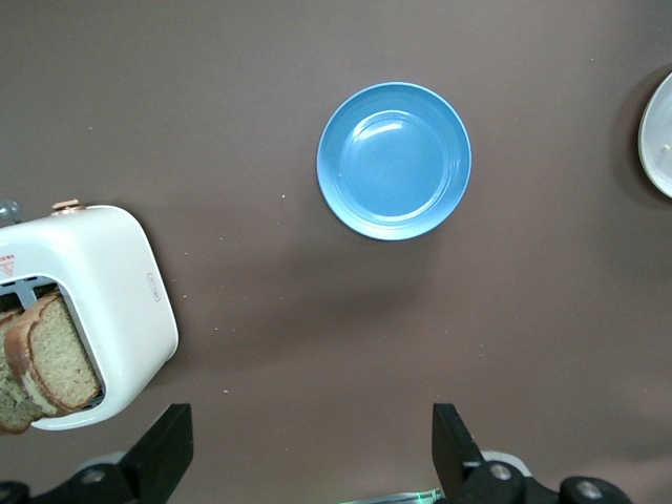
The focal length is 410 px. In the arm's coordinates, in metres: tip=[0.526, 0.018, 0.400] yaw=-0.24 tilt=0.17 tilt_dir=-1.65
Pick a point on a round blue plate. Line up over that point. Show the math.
Round blue plate: at (395, 149)
Going straight down, the gripper lands at: (323, 225)
Error right in the picture ≈ 0.097 m
Error up in the picture ≈ 0.100 m
Picture right, in the arm's axes = (cos(yaw), sin(yaw)) = (cos(-0.24), sin(-0.24)) = (0.971, -0.238)
Picture up, in the arm's axes = (-sin(yaw), cos(yaw)) = (0.238, 0.971)
Move = error right × picture right + error up × picture up = 0.097 × (0.971, -0.238) + 0.100 × (0.238, 0.971) = (0.118, 0.074) m
Target = tip + move = (0.526, 0.018) + (0.118, 0.074) = (0.644, 0.092) m
Length of the move = √(0.118² + 0.074²) = 0.139 m
Already lined up (within 0.02 m)? 0.139 ≥ 0.02, so no
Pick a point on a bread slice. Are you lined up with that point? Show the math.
Bread slice: at (47, 359)
Going straight down, the gripper lands at: (323, 225)
Error right in the picture ≈ -0.250 m
Error up in the picture ≈ -0.077 m
Picture right, in the arm's axes = (cos(yaw), sin(yaw)) = (cos(-0.24), sin(-0.24)) = (0.971, -0.238)
Picture up, in the arm's axes = (-sin(yaw), cos(yaw)) = (0.238, 0.971)
Move = error right × picture right + error up × picture up = -0.250 × (0.971, -0.238) + (-0.077) × (0.238, 0.971) = (-0.261, -0.015) m
Target = tip + move = (0.526, 0.018) + (-0.261, -0.015) = (0.265, 0.003) m
Length of the move = √((-0.261)² + (-0.015)²) = 0.261 m
Lined up (within 0.02 m)? 0.261 ≥ 0.02, so no
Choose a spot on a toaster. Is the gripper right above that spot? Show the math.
Toaster: at (87, 251)
Going straight down, the gripper lands at: (323, 225)
Error right in the picture ≈ -0.239 m
Error up in the picture ≈ 0.006 m (measured parallel to the ground, though from here the point appears below the landing spot)
Picture right, in the arm's axes = (cos(yaw), sin(yaw)) = (cos(-0.24), sin(-0.24)) = (0.971, -0.238)
Picture up, in the arm's axes = (-sin(yaw), cos(yaw)) = (0.238, 0.971)
Move = error right × picture right + error up × picture up = -0.239 × (0.971, -0.238) + 0.006 × (0.238, 0.971) = (-0.231, 0.063) m
Target = tip + move = (0.526, 0.018) + (-0.231, 0.063) = (0.295, 0.081) m
Length of the move = √((-0.231)² + 0.063²) = 0.239 m
Lined up (within 0.02 m)? 0.239 ≥ 0.02, so no
